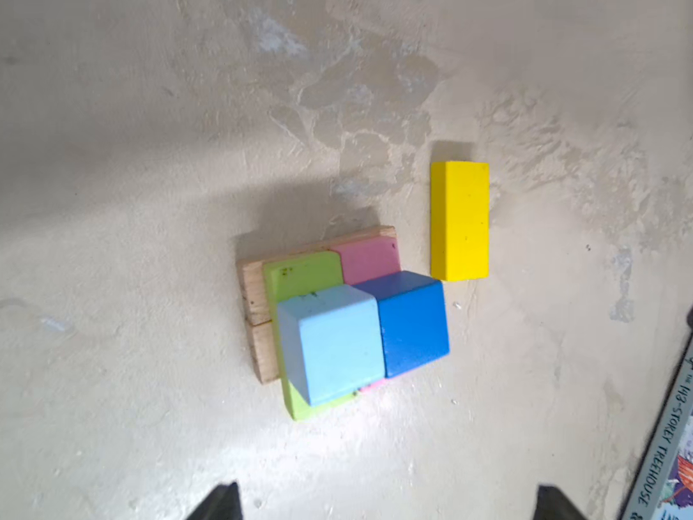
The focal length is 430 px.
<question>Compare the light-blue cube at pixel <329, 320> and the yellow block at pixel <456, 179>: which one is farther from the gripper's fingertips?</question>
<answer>the yellow block</answer>
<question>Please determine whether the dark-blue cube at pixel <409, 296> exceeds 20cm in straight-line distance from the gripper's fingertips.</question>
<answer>no</answer>
